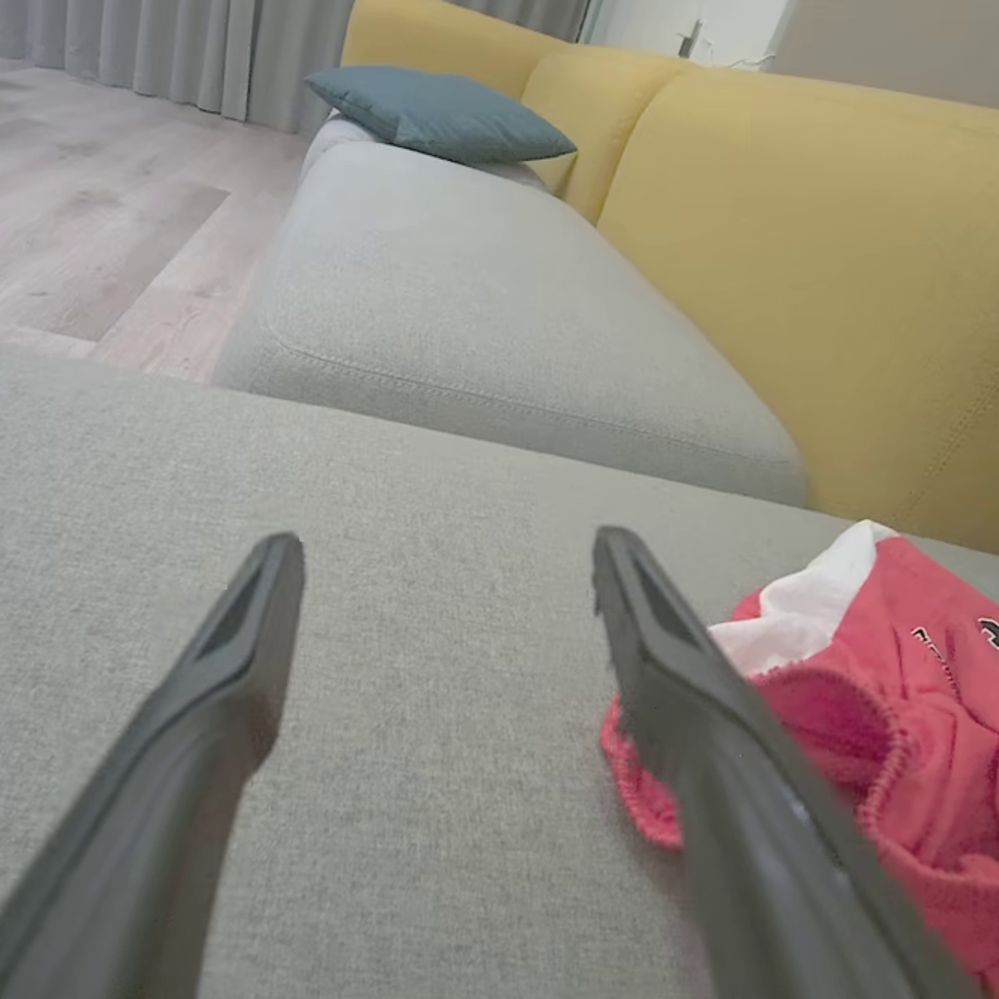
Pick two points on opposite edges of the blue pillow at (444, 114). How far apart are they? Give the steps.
True span ≈ 64.9 cm
Edge pixels: (307, 80), (575, 148)
Apparent span = √((575 − 307)² + (148 − 80)²) = 276 px
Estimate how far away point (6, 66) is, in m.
3.007
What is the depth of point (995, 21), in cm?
103.5
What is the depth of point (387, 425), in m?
0.453
